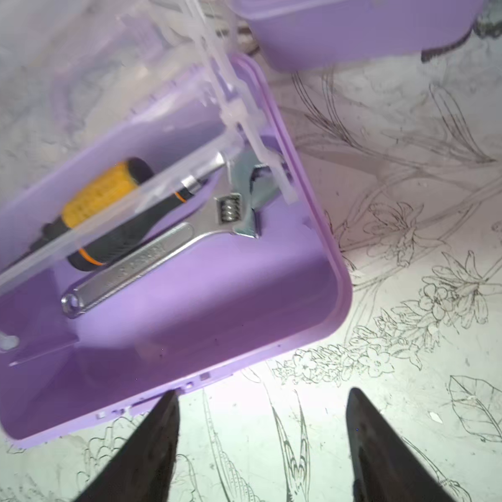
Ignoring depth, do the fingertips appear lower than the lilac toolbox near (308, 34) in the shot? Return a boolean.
True.
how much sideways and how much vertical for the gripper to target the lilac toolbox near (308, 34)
Just 27 mm right and 119 mm up.
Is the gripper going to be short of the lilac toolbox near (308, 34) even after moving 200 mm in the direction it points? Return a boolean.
False
